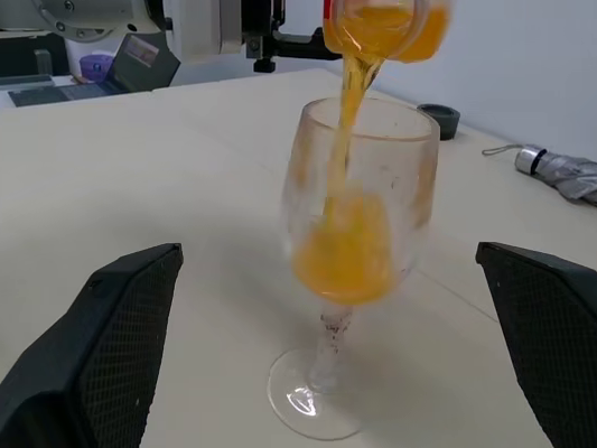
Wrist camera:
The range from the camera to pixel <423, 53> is 8.1 inches.
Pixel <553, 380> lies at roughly 3.0 inches from the camera.
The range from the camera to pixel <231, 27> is 8.5 inches.
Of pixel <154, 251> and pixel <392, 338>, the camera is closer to pixel <154, 251>.
